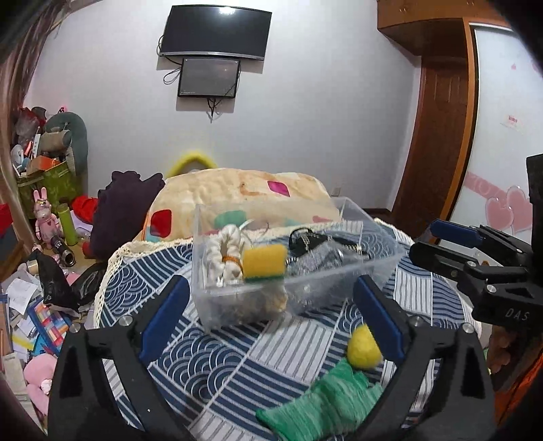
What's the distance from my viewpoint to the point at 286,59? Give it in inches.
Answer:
48.3
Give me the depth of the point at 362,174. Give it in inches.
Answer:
77.3
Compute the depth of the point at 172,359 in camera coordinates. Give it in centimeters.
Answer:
16.4
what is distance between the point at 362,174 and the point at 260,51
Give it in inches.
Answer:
59.2
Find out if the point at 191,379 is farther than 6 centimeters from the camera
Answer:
yes
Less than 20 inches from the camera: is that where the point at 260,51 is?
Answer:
no
